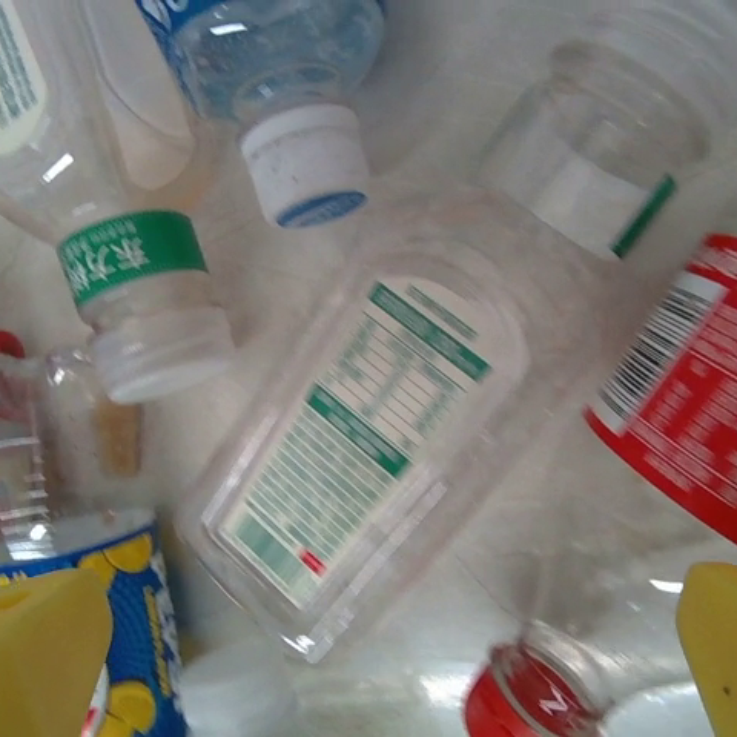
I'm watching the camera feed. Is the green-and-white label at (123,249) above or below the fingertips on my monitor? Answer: Above.
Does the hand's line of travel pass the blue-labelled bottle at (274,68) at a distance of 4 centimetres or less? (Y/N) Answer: N
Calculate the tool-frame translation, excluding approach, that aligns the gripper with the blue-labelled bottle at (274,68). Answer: 2.8 centimetres left and 7.4 centimetres up.
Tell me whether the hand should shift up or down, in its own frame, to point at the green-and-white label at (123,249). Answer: Up.
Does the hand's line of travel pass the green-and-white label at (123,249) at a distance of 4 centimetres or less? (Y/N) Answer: N
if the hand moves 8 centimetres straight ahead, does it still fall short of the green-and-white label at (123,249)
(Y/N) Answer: Y
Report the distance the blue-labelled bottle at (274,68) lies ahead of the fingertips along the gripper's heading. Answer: Roughly 9.4 centimetres.
